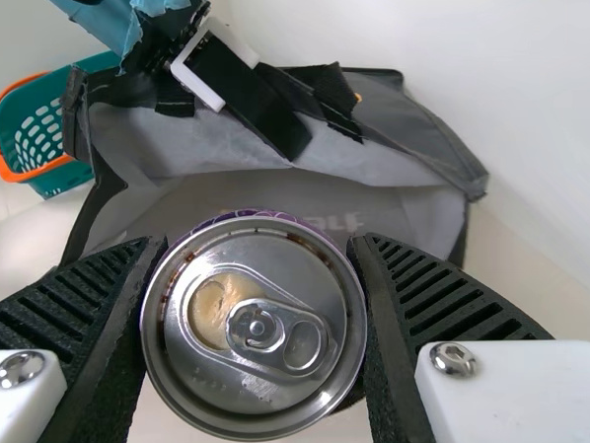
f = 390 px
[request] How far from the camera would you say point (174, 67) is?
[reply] The depth of point (174, 67) is 20.0 centimetres.
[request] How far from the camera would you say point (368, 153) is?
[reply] The depth of point (368, 153) is 24.8 centimetres.
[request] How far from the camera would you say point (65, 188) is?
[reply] The depth of point (65, 188) is 58.0 centimetres.
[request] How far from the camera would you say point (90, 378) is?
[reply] The depth of point (90, 378) is 6.8 centimetres.
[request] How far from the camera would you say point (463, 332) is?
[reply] The depth of point (463, 332) is 7.8 centimetres.
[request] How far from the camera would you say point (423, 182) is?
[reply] The depth of point (423, 182) is 23.7 centimetres.
